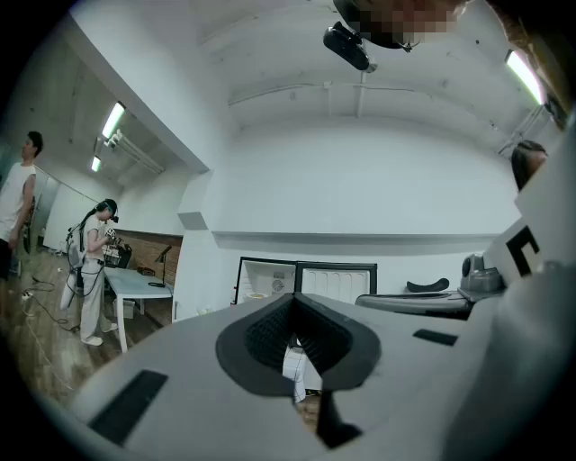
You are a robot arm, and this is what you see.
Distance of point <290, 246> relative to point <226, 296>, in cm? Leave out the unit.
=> 80.3
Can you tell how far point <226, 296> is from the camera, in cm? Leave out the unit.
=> 117.2
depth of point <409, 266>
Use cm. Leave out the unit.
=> 88.6
